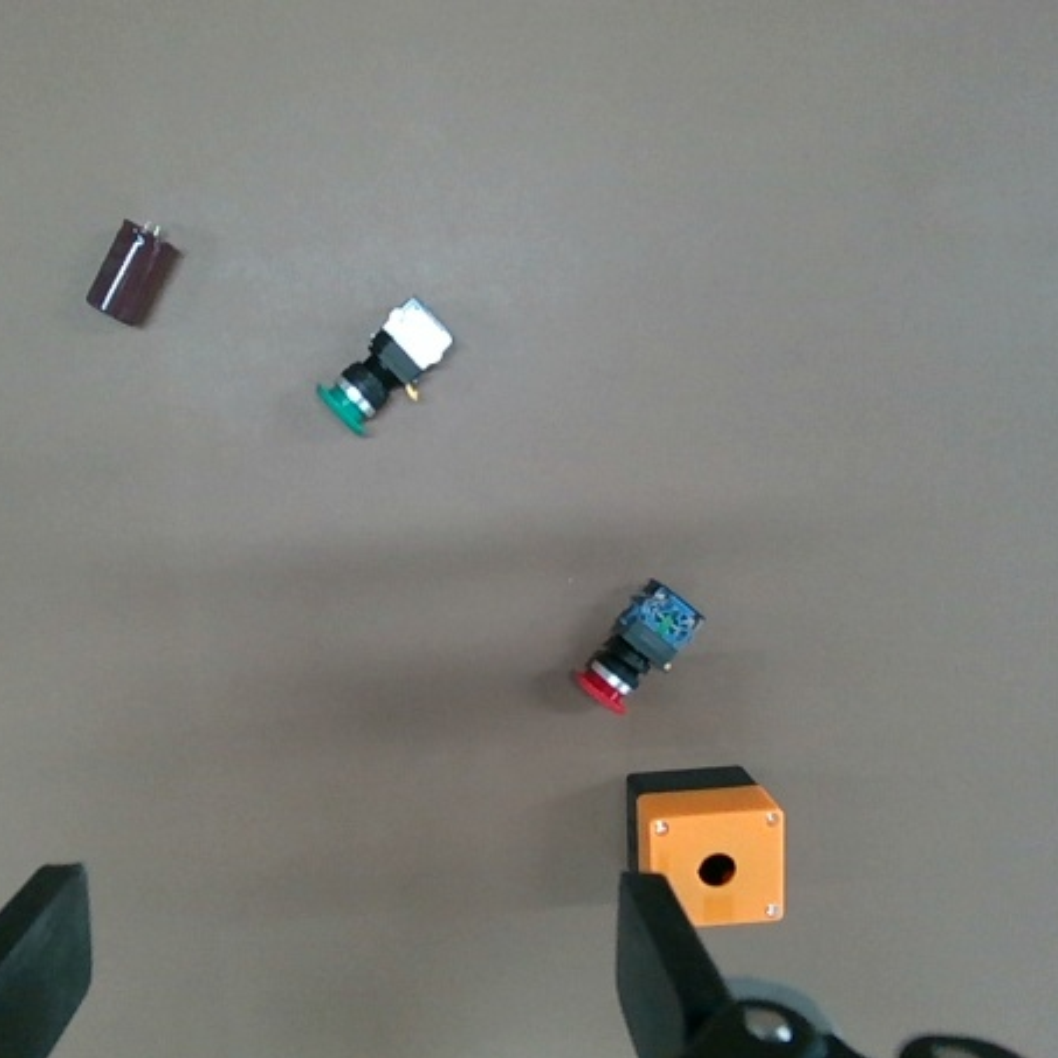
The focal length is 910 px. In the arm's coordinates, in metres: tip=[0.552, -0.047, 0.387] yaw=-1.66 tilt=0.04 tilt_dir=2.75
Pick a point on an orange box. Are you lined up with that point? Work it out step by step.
Orange box: pixel (714, 849)
Spot straight below the gripper: (404, 562)
Offset right in the image ≈ 0.176 m
Offset up in the image ≈ -0.159 m
Image right, in the arm's axes = (cos(yaw), sin(yaw)) = (cos(-1.66), sin(-1.66)) = (-0.089, -0.996)
Image up, in the arm's axes = (-sin(yaw), cos(yaw)) = (0.996, -0.089)
Move = offset right * image right + offset up * image up = 0.176 * (-0.089, -0.996) + (-0.159) * (0.996, -0.089) = (-0.174, -0.161) m
Target = tip + move = (0.552, -0.047) + (-0.174, -0.161) = (0.378, -0.208) m
Distance to move = sqrt((-0.174)^2 + (-0.161)^2) = 0.237 m
Lined up (within 0.02 m)? 0.237 >= 0.02, so no
